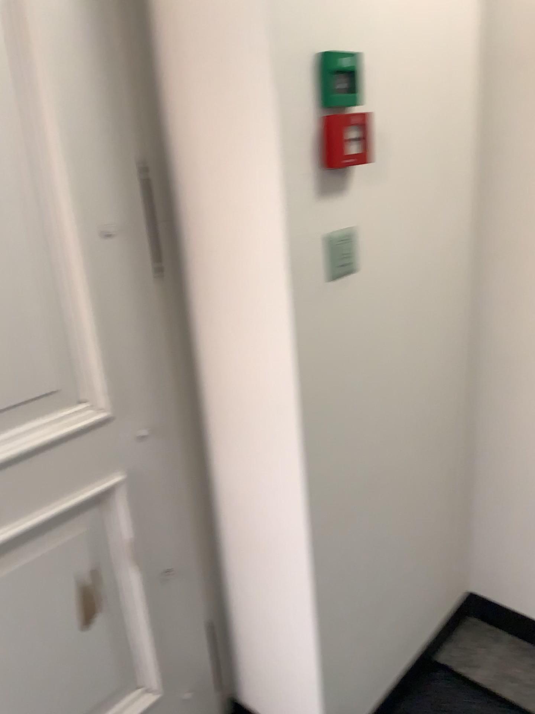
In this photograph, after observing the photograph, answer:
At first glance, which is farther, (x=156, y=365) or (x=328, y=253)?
(x=156, y=365)

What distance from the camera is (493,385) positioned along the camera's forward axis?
1.65 meters

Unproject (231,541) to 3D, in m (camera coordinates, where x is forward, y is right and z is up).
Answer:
(1.46, -0.09, -0.47)

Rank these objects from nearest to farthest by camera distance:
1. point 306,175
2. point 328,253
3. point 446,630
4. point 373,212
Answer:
1. point 306,175
2. point 328,253
3. point 373,212
4. point 446,630

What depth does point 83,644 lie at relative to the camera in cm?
119

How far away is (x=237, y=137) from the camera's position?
3.49 feet

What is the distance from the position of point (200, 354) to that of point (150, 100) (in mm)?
495

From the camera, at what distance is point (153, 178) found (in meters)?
1.10

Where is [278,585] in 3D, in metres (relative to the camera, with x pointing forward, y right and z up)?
(1.39, 0.03, -0.55)

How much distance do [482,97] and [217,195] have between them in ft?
2.35

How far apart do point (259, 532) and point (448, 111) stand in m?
1.03

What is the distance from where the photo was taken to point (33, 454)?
1.05 meters

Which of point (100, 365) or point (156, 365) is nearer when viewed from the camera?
point (100, 365)

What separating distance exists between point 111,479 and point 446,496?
907 mm

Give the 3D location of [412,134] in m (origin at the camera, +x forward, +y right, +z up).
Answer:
(1.19, 0.29, 0.43)

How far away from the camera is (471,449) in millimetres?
1697

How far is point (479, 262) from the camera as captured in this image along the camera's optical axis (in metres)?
1.54

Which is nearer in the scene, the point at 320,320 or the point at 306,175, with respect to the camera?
the point at 306,175

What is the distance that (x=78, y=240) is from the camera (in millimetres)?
1040

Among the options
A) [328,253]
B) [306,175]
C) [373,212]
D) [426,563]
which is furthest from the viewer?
[426,563]

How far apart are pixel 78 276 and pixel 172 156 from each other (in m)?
0.32

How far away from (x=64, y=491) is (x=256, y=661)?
2.66 feet

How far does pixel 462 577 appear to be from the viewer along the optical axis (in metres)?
1.81
